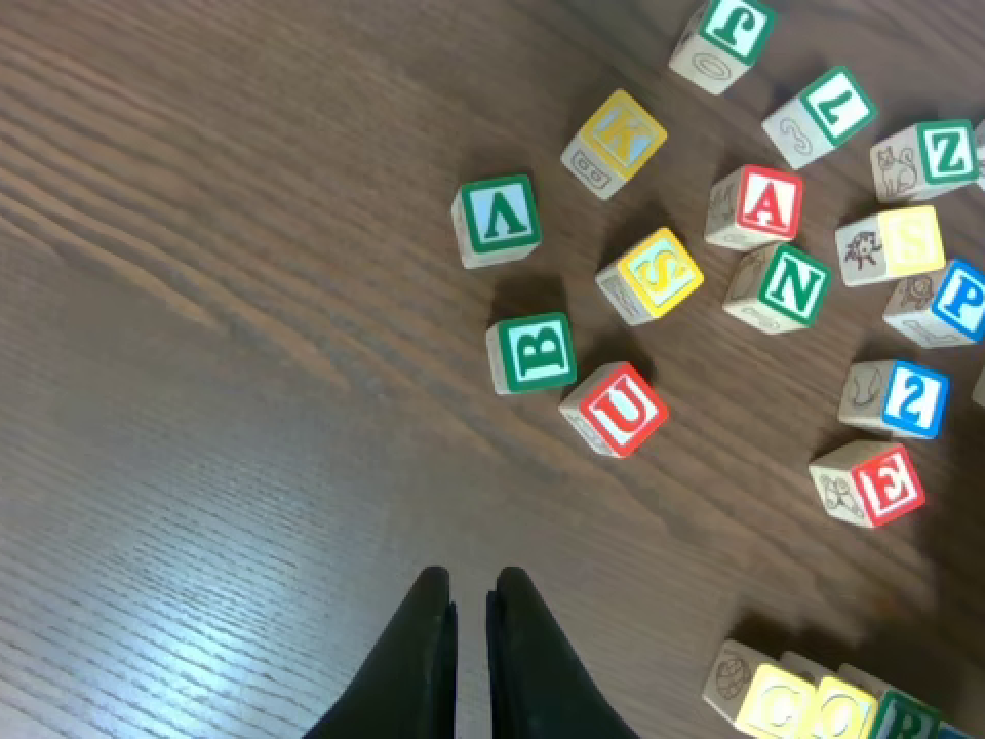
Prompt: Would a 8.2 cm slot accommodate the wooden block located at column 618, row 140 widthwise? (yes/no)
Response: Yes.

